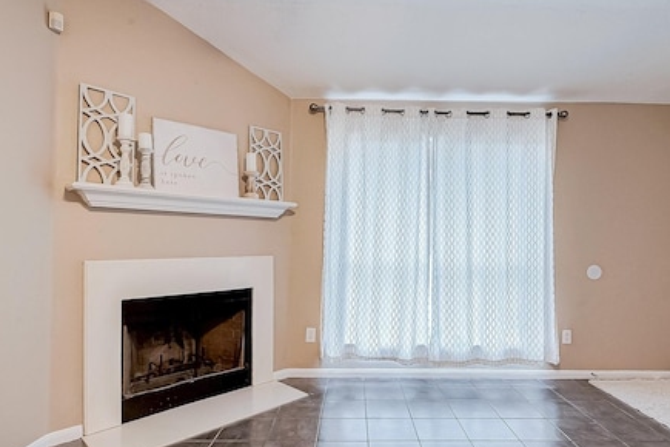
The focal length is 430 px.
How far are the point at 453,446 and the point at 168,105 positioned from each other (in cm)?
262

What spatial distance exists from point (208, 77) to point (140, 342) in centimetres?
178

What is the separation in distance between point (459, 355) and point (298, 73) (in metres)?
2.51

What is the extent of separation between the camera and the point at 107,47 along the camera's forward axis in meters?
2.59

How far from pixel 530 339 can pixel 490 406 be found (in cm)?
78

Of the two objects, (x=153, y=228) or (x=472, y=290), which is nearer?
(x=153, y=228)

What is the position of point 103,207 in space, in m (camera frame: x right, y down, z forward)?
(-1.24, -0.08, 2.49)

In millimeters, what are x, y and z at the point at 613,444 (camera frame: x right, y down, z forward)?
(1536, 1217, 2118)

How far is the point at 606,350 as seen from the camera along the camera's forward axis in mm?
3261

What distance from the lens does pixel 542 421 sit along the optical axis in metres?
2.47

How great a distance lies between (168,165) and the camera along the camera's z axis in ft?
9.06

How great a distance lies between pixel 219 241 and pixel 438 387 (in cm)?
196

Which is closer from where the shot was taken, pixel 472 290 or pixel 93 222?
pixel 93 222

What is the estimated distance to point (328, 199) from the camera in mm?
3503

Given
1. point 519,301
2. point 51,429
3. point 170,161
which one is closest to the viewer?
point 51,429

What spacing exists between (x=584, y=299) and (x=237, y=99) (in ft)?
10.3

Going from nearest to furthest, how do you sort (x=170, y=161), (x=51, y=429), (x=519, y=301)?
(x=51, y=429) < (x=170, y=161) < (x=519, y=301)

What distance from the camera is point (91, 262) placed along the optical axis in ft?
8.11

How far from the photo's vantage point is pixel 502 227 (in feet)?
10.9

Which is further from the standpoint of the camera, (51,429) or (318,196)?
(318,196)

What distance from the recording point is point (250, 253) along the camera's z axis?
3246 mm

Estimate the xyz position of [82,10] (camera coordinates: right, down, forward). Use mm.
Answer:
(-1319, -1119, 2511)

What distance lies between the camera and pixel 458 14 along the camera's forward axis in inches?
100
